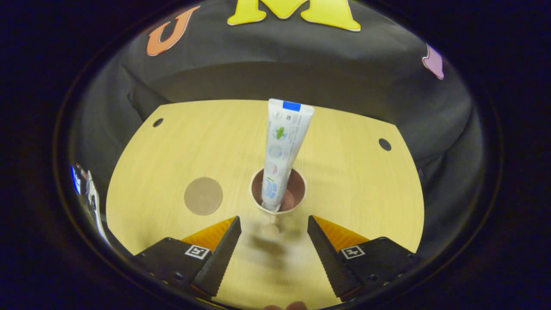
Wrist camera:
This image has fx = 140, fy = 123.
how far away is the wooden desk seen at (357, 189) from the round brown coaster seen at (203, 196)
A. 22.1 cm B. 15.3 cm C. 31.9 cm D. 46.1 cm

C. 31.9 cm

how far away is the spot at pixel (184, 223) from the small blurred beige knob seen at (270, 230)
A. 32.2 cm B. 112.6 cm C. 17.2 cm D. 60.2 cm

C. 17.2 cm

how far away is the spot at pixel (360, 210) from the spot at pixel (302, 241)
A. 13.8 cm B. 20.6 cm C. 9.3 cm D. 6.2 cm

A. 13.8 cm

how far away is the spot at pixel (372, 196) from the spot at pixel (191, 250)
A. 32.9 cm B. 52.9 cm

A. 32.9 cm

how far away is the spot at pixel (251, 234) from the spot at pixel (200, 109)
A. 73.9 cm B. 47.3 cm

B. 47.3 cm

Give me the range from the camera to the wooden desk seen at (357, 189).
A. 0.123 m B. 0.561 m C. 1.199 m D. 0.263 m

D. 0.263 m

